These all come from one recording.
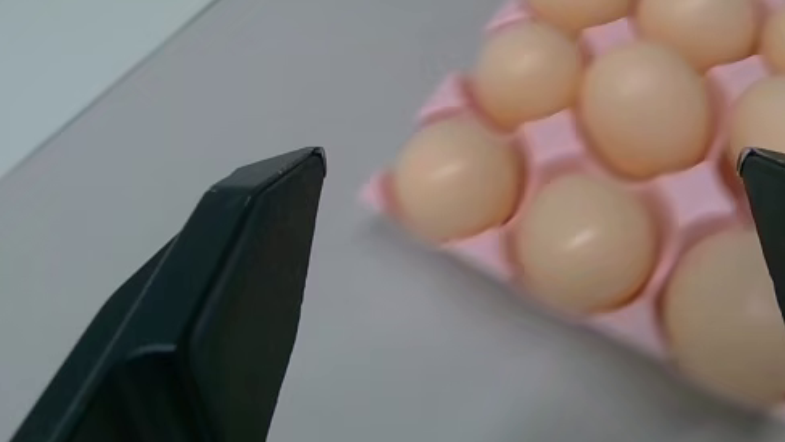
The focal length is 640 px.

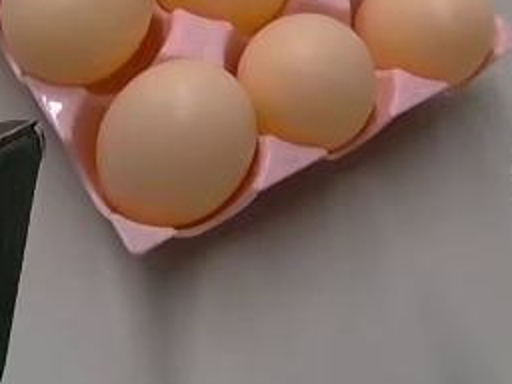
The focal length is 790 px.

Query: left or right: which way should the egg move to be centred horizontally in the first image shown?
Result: Left.
